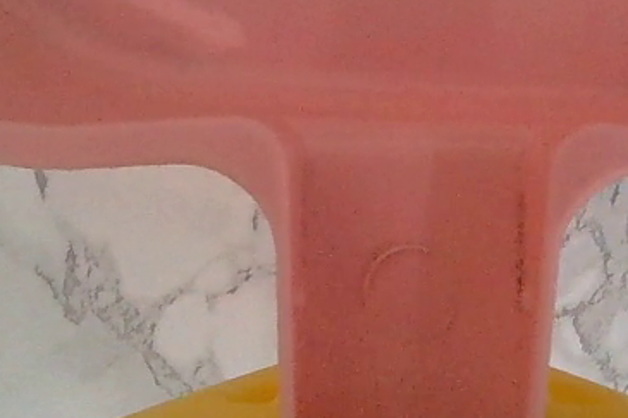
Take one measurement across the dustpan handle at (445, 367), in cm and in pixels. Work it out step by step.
True size ≈ 2.5 cm
Edge pixels: (283, 364), (546, 370)
Apparent size = √((546 − 283)² + (370 − 364)²) = 263 px
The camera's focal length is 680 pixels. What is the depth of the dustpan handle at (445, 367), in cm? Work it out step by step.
Distance = focal length × true size / apparent size = 680 × 2.5 / 263 = 6.5 cm
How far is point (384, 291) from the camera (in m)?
0.063
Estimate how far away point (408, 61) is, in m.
0.090
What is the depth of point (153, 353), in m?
0.134
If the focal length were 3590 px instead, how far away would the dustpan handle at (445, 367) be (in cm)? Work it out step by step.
Distance = focal length × true size / apparent size = 3590 × 2.5 / 263 = 34.1 cm
